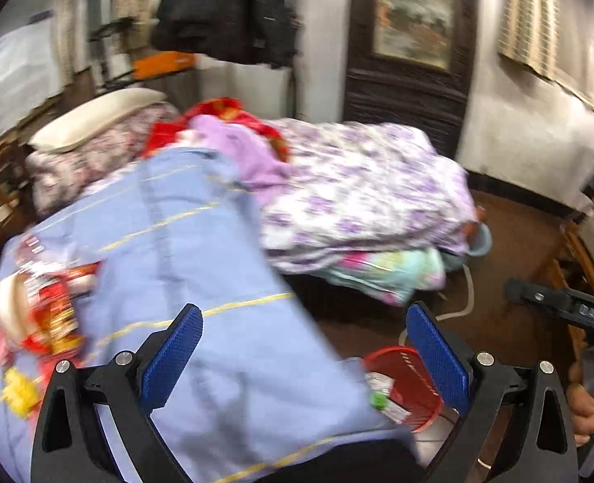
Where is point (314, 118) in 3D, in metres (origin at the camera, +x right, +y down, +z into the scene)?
(0.097, -0.706, 1.327)

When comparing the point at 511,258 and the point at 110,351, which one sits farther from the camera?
the point at 511,258

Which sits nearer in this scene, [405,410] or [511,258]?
[405,410]

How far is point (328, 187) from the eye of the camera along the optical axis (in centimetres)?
55.7

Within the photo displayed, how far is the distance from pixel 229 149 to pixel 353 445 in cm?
59.1

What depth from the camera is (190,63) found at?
1.062 metres

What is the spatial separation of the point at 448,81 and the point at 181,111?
1.581m

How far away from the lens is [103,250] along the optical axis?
248 mm

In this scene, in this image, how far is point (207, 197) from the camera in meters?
0.318

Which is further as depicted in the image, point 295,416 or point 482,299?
point 482,299

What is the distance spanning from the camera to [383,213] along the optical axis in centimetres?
46.3

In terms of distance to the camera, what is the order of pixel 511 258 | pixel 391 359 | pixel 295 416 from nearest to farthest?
pixel 295 416
pixel 391 359
pixel 511 258

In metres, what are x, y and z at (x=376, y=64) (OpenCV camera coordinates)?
(0.336, -0.761, 0.850)

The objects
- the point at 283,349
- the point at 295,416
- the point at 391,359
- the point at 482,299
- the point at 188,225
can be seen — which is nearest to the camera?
the point at 295,416

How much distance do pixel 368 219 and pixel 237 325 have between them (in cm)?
35.0

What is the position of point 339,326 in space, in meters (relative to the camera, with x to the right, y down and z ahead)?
(0.125, 0.255, 0.714)

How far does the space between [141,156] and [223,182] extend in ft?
2.522

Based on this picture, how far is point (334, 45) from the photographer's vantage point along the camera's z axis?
1007 millimetres

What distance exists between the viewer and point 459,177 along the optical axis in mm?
438

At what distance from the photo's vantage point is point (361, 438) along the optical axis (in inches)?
5.67

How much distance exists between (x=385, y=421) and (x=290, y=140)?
0.894m

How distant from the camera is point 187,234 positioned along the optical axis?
0.877 feet

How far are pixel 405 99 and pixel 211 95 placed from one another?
1.153 m
